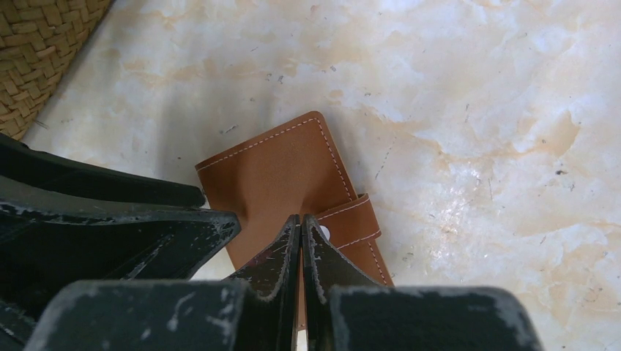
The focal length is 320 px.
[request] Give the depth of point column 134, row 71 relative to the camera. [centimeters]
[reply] 18.5 centimeters
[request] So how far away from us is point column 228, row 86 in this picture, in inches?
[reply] 6.9 inches
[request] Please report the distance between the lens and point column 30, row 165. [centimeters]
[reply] 12.3 centimeters
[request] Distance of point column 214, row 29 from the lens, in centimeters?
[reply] 17.2 centimeters
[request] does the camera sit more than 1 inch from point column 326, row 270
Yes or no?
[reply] yes
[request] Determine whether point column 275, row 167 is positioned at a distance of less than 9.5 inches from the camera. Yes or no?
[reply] yes
